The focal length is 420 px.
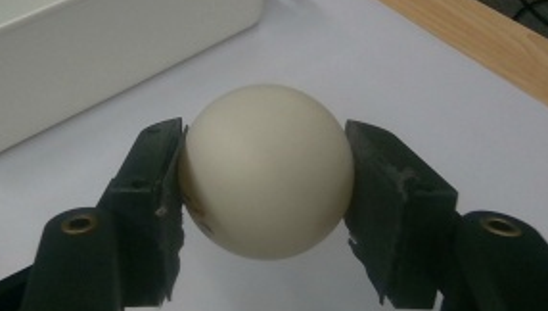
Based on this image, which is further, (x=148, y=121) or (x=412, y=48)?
(x=412, y=48)

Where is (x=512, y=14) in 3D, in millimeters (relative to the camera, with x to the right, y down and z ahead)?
(741, -444, 1379)

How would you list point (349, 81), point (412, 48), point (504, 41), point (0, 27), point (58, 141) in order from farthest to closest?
point (504, 41), point (412, 48), point (349, 81), point (58, 141), point (0, 27)

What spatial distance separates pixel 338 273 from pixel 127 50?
192mm

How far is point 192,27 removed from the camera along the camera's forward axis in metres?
0.293

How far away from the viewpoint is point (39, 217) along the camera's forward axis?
0.242 metres

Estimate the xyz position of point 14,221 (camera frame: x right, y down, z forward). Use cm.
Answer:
(-15.9, 4.1, 24.0)

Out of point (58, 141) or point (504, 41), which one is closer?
point (58, 141)

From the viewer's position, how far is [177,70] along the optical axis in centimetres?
31.7

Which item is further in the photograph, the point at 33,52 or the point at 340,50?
the point at 340,50

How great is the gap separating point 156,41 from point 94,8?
56 mm

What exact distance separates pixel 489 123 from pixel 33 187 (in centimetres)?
31.2

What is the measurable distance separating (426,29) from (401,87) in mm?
103

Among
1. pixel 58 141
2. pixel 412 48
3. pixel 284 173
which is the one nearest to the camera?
pixel 284 173

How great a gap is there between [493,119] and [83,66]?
0.927 feet

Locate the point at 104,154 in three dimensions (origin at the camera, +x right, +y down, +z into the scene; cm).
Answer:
(-11.5, 0.0, 27.1)

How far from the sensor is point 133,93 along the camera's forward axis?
0.301 metres

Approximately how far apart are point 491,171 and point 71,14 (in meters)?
0.276

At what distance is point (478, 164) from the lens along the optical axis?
0.948 ft

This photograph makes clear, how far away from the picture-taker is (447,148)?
0.294m

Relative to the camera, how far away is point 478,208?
271 millimetres

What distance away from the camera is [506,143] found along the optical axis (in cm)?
30.1

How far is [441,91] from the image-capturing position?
0.324 m
